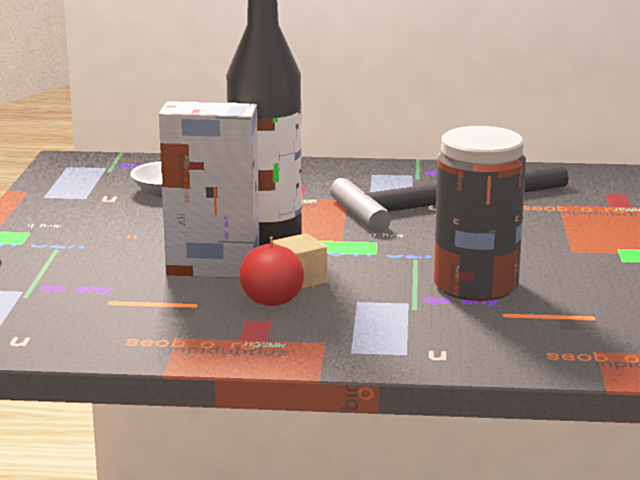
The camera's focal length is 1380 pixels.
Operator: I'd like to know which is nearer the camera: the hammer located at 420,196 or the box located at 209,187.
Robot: box
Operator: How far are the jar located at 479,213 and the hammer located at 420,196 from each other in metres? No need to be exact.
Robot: 0.3
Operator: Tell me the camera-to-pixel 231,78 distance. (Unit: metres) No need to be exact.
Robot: 1.4
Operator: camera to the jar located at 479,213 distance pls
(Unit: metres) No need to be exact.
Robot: 1.3
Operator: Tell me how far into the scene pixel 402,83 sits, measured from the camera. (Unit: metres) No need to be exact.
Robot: 1.9
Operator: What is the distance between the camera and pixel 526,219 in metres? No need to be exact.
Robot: 1.5
